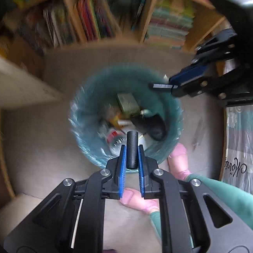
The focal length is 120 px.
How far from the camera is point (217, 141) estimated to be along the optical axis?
542 mm

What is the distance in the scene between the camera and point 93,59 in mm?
498

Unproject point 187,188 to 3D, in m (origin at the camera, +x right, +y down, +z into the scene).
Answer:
(0.040, 0.042, 0.065)

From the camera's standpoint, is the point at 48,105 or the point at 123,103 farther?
the point at 48,105

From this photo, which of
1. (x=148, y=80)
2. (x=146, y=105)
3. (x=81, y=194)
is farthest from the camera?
(x=146, y=105)

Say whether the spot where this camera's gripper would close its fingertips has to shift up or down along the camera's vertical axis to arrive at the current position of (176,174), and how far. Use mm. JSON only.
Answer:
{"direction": "down", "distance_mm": 192}

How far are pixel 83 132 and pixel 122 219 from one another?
563mm

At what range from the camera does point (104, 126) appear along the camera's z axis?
383mm

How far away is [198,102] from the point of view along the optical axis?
0.535 metres

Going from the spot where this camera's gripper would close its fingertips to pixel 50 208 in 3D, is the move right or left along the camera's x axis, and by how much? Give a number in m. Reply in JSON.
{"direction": "left", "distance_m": 0.051}

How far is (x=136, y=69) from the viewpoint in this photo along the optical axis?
24.8 centimetres

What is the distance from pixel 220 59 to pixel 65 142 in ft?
1.905

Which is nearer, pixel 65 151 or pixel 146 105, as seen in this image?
pixel 146 105

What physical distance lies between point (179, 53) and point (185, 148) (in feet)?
1.699

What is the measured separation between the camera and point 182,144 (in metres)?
0.531

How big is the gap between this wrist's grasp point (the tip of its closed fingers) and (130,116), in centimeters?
24.2

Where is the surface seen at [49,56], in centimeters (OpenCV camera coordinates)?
(-42.8, -37.4, 47.5)

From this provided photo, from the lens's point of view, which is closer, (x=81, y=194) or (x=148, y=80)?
(x=81, y=194)

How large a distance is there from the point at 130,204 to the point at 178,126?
1.458ft

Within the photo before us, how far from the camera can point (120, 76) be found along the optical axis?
0.918 ft

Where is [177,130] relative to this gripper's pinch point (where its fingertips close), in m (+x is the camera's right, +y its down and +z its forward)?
(0.105, -0.020, 0.112)

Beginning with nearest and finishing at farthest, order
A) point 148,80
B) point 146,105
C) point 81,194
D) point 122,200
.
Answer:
1. point 81,194
2. point 148,80
3. point 146,105
4. point 122,200

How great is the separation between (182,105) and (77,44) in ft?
1.988

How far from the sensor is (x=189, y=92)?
0.118m

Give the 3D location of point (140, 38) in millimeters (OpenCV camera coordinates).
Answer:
(63, -414, 450)

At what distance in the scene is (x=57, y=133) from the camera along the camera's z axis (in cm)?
49.2

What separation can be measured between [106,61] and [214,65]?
23.65 inches
